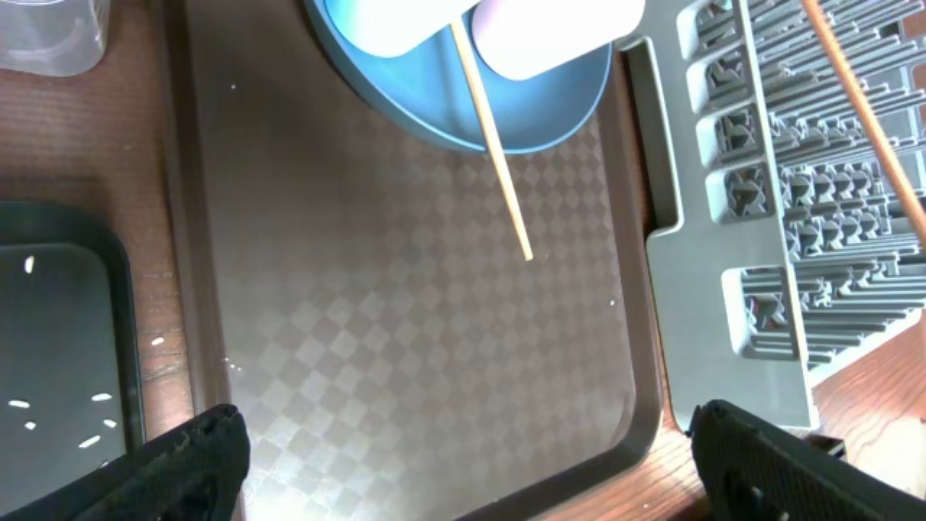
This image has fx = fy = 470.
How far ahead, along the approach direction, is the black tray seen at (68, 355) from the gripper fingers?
7.9 centimeters
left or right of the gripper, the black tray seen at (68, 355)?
left
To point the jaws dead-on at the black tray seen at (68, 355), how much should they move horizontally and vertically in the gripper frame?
left by 15.8 centimeters and down by 4.3 centimeters
